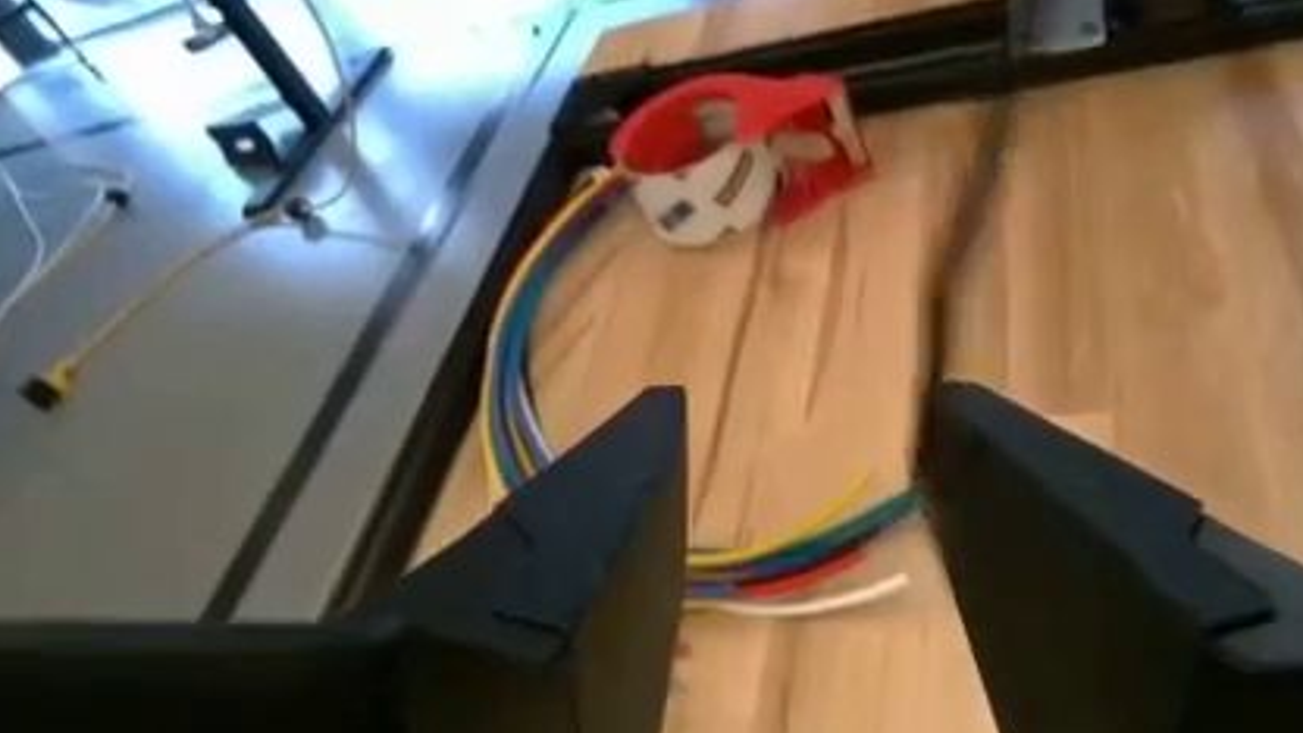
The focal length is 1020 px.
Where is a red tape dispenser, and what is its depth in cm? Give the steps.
Location: (737, 148)
Edges: (633, 188), (849, 112)
Apparent size = sqrt((849 - 633)^2 + (188 - 112)^2) = 229 px
Real size: about 12.0 cm
Depth = focal length * real size / apparent size = 1020 * 12.0 / 229 = 53.4 cm
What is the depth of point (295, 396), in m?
2.105
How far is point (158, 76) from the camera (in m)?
3.883
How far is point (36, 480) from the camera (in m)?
2.236
